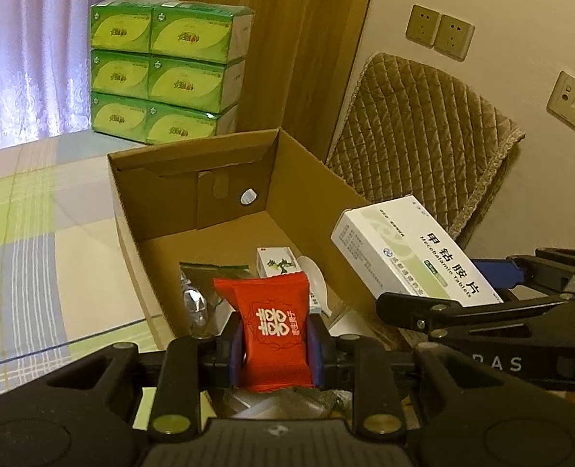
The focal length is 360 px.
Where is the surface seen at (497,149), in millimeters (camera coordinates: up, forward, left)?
(156, 578, -392)

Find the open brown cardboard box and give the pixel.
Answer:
(131, 233)

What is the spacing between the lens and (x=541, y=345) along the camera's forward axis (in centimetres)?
9.7

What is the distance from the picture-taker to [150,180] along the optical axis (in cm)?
36.9

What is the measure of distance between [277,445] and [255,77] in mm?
799

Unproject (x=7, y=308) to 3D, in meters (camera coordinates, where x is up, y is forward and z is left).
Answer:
(-0.082, 0.300, 0.303)

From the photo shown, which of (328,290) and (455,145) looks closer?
(328,290)

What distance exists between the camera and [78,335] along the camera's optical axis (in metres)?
0.307

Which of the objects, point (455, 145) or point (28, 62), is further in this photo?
point (28, 62)

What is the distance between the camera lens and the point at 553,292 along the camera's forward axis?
16.8 cm

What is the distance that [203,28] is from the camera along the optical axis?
44.9 centimetres

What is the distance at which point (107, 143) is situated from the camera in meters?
0.574

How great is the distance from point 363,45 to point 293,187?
630mm

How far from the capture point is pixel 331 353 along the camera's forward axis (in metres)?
0.106

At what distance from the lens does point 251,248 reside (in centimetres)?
44.9

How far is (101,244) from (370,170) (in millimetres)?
642

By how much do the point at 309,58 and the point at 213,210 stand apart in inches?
21.79
